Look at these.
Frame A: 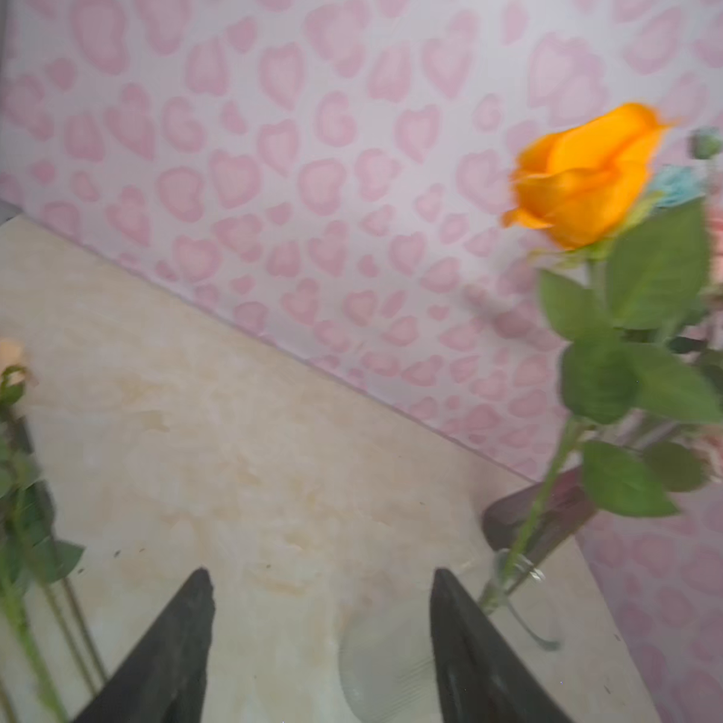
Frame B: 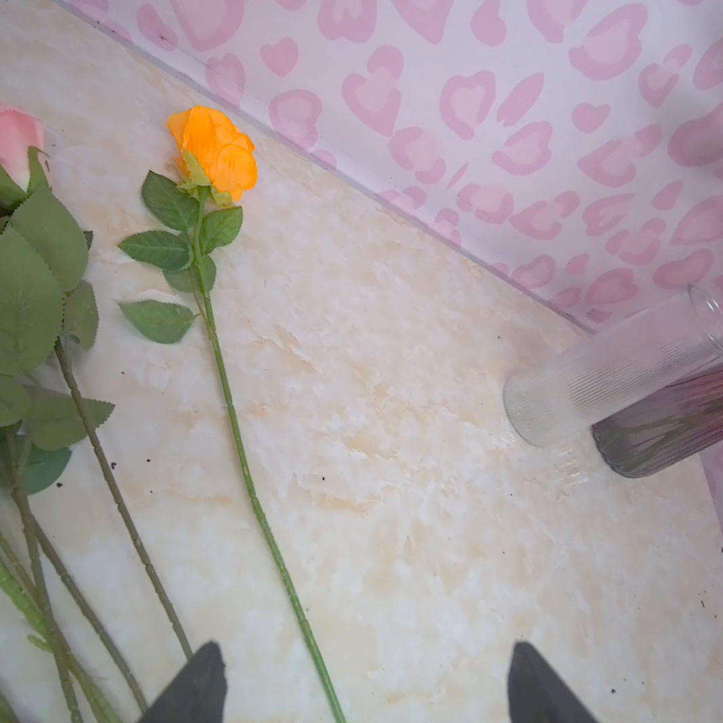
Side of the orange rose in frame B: left.
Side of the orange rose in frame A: right.
